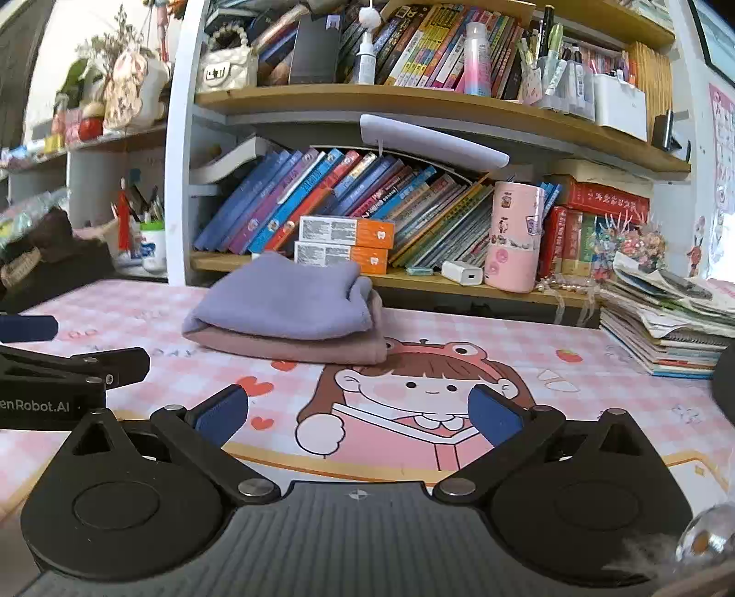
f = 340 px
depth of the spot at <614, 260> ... 476 millimeters
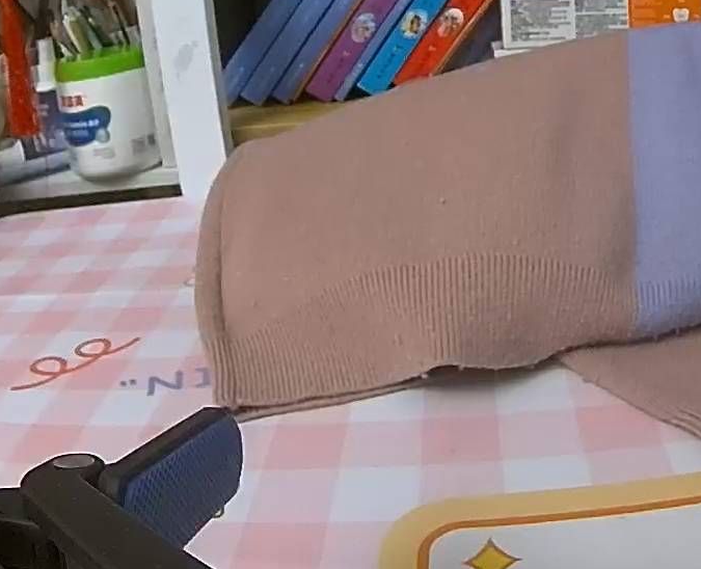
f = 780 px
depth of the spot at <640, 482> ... 220 millimeters
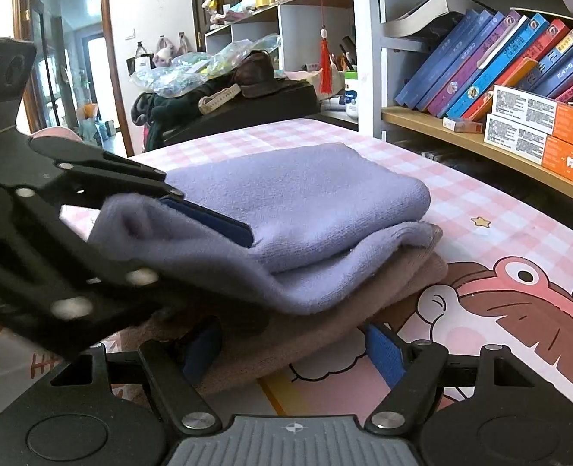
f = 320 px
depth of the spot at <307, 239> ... 170 millimeters
